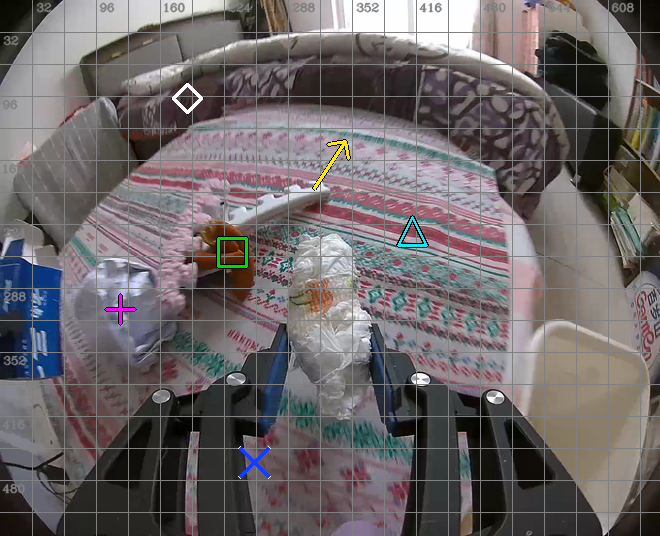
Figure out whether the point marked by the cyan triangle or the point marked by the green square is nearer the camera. the point marked by the green square
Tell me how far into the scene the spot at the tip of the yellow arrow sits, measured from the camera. 0.306 meters
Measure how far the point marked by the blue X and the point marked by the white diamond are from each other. 0.918 meters
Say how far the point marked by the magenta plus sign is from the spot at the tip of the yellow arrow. 0.310 meters
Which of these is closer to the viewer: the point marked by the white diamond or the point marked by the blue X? the point marked by the blue X
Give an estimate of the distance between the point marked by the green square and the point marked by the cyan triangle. 0.148 meters
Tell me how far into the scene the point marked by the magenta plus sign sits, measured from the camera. 0.126 meters
